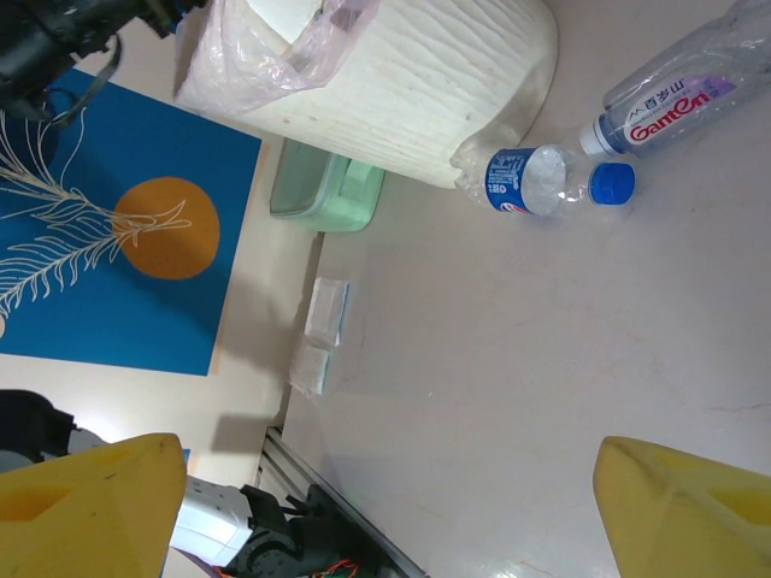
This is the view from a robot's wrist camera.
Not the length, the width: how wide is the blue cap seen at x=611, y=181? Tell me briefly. Around 33 millimetres, I'd say.
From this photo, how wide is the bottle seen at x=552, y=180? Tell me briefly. 56 millimetres, roughly.
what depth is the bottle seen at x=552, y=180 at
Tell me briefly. The depth is 373 millimetres.
